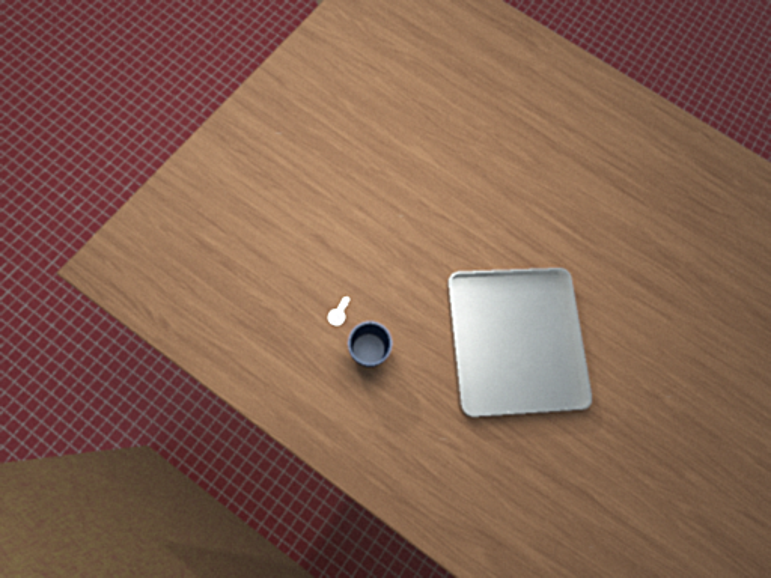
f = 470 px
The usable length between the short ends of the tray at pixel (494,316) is 0.188 meters.
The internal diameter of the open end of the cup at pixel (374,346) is 0.049 meters.
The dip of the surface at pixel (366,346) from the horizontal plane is 0°.
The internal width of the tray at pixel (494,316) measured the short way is 0.169 meters.
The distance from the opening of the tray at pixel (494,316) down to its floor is 0.021 meters.
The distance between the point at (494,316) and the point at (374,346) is 0.174 meters.
